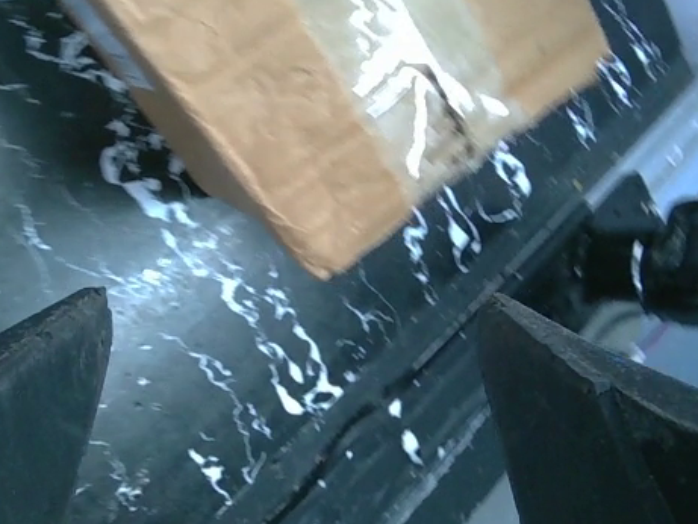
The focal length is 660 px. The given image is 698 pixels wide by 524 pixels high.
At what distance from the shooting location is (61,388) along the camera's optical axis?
0.382ft

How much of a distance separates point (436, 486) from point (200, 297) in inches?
9.21

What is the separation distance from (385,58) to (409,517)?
0.378 m

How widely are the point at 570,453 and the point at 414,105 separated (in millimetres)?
123

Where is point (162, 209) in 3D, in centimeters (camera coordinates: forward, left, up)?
(37.1, 10.8, 3.0)

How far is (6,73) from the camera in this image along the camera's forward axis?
0.321 meters

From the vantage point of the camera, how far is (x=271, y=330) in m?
0.414

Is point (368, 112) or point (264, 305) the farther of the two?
point (264, 305)

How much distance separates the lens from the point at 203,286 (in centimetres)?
38.7

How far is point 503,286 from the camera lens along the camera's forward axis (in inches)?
20.78

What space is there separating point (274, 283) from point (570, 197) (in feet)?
0.954

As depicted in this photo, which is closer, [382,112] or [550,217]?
[382,112]

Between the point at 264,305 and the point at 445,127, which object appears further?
the point at 264,305

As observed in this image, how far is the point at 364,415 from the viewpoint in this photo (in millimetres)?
459

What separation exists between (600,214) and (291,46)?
0.462 metres

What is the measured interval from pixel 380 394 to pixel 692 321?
8.91 inches

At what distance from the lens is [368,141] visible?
19.5cm

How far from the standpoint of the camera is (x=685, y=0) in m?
0.649

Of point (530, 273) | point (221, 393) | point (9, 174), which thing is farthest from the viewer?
point (530, 273)

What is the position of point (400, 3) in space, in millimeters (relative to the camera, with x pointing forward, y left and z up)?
(192, -15, 77)

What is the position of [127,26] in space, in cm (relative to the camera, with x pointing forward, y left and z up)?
(16.5, 5.8, 6.2)

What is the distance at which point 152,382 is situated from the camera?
37.2 centimetres

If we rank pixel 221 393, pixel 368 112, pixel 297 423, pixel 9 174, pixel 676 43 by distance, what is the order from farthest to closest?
pixel 676 43 > pixel 297 423 > pixel 221 393 > pixel 9 174 > pixel 368 112
